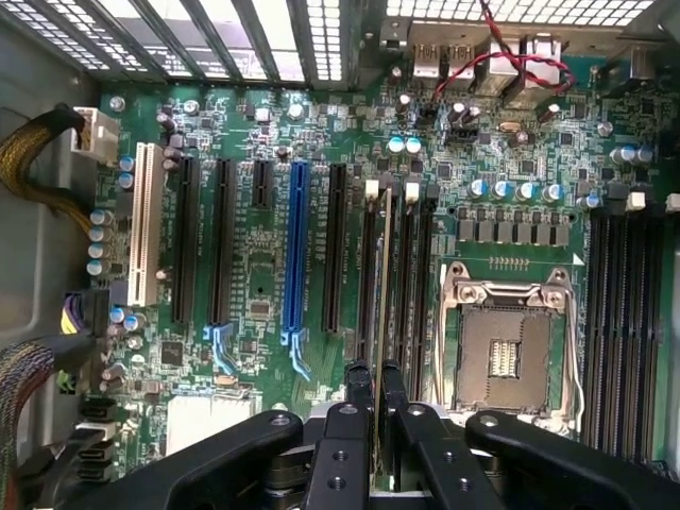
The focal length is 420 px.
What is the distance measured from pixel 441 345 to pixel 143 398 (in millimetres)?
166

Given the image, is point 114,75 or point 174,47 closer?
point 174,47

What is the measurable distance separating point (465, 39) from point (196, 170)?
0.15 metres

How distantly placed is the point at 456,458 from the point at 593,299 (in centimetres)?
17.8

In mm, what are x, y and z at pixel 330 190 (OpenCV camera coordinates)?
(-4, -36, 221)

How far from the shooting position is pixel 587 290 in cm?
22.7

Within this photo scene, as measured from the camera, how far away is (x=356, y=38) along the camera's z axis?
0.585 feet

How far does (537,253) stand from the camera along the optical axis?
8.96 inches

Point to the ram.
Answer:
(385,267)

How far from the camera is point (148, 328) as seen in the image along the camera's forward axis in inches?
9.12

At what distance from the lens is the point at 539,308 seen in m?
0.23

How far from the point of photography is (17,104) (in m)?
0.18

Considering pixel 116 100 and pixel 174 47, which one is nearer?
pixel 174 47

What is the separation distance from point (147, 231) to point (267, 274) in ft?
0.22

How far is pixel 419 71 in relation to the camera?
21.4 centimetres

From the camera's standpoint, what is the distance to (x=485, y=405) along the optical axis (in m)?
0.23

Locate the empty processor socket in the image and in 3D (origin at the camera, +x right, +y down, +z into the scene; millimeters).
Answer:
(509,356), at (93, 53, 226)

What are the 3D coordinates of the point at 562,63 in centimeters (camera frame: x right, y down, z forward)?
(11.0, -9.7, 20.4)
